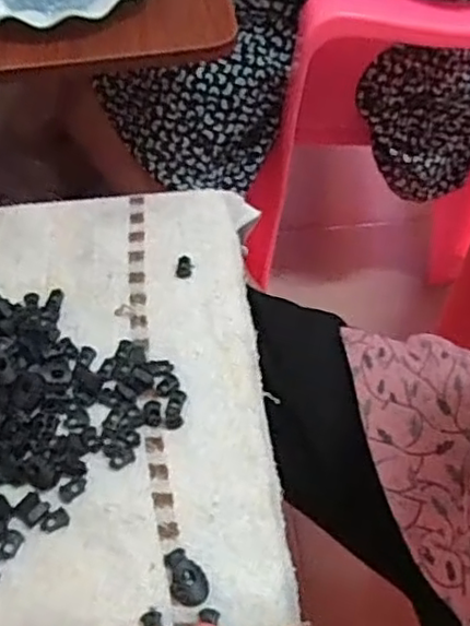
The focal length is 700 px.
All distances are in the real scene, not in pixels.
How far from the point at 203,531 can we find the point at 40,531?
0.090m

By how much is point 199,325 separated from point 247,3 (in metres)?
0.510

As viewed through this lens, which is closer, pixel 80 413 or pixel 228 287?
pixel 80 413

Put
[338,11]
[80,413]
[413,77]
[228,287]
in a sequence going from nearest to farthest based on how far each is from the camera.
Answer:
1. [80,413]
2. [228,287]
3. [338,11]
4. [413,77]

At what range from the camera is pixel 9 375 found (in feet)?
1.339

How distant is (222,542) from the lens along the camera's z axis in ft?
1.253

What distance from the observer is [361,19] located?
0.653 m

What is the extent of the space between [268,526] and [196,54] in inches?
15.36

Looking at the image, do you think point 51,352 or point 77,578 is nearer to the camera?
point 77,578

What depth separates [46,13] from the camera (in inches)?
22.73

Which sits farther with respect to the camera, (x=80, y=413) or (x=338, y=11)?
(x=338, y=11)

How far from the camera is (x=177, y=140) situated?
806mm

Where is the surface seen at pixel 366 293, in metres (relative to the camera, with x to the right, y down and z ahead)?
(0.179, -0.029, 0.991)

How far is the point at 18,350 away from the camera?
0.420m

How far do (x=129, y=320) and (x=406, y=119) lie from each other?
1.602 feet

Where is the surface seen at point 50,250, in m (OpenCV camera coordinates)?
(-0.132, -0.045, 0.487)

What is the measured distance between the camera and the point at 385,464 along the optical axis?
487mm

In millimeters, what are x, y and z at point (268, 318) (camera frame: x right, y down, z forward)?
(26, 4, 594)

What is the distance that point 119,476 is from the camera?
398 mm

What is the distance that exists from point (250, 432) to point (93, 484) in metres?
0.096

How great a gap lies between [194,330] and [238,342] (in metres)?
0.030

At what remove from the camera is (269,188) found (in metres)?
0.849

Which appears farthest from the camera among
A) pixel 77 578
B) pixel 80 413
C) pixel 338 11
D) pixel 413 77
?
pixel 413 77
